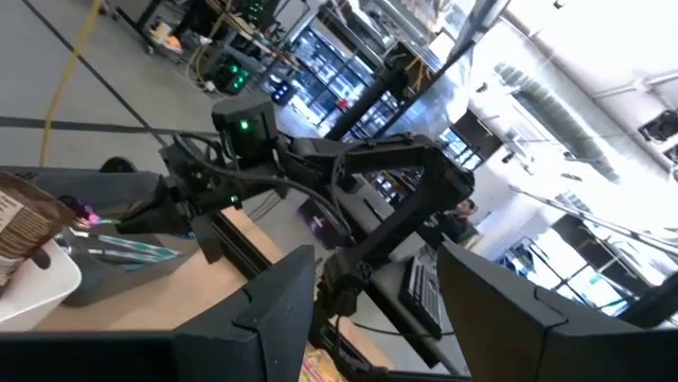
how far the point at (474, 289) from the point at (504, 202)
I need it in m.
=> 5.12
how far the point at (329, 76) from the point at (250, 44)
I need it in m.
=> 1.14
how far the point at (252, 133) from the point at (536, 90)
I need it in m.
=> 4.24
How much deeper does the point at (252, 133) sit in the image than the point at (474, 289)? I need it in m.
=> 0.34
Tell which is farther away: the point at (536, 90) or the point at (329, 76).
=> point at (329, 76)
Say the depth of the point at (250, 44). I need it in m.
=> 4.57
